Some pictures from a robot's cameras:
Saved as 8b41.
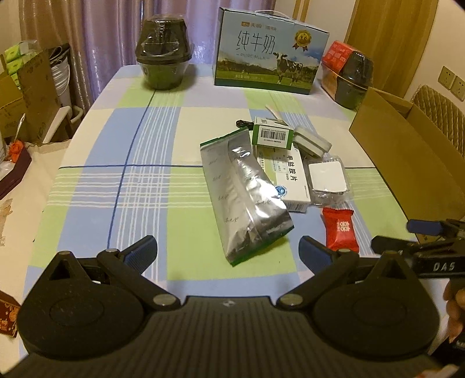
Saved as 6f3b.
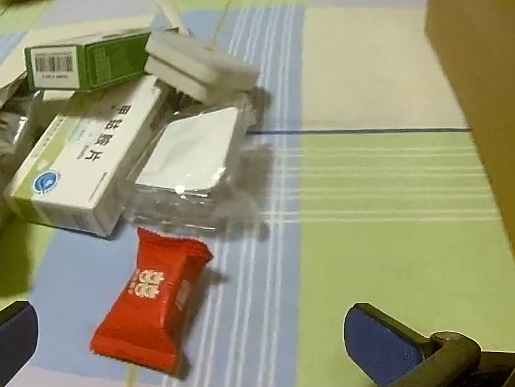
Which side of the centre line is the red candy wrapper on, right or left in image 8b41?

right

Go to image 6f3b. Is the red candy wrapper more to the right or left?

left

